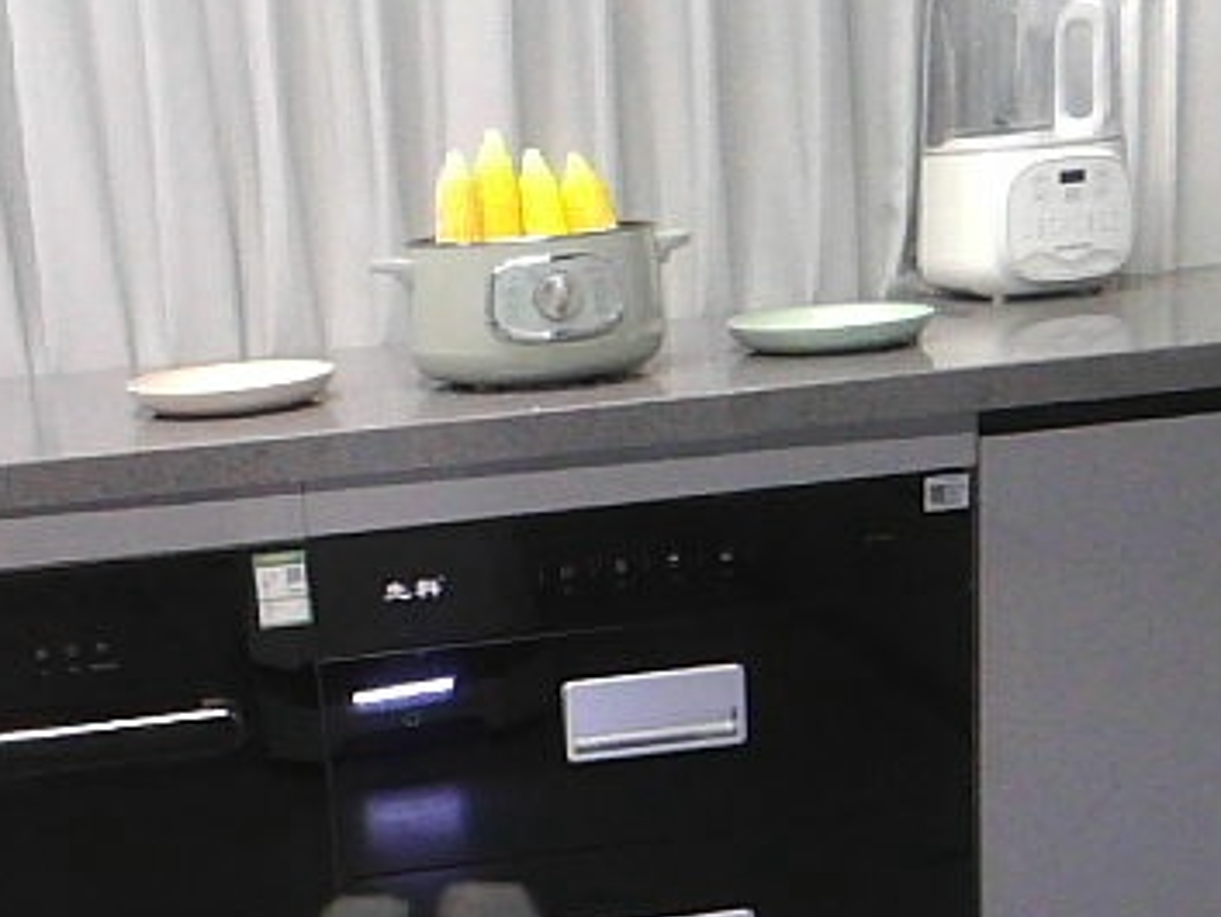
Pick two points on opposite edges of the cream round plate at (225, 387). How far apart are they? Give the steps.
Actual span ≈ 18.6 cm
Edges: (129, 387), (323, 387)
Span in pixels = 323 - 129 = 194 px
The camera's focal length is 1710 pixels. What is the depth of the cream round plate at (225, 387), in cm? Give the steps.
Distance from the camera = focal length * actual span / span in pixels = 1710 * 18.6 / 194 = 163.9 cm
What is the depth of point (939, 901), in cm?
158.0
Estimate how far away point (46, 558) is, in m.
1.402
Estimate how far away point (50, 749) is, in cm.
143.1
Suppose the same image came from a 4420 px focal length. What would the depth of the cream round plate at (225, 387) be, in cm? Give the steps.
Distance from the camera = focal length * actual span / span in pixels = 4420 * 18.6 / 194 = 423.8 cm
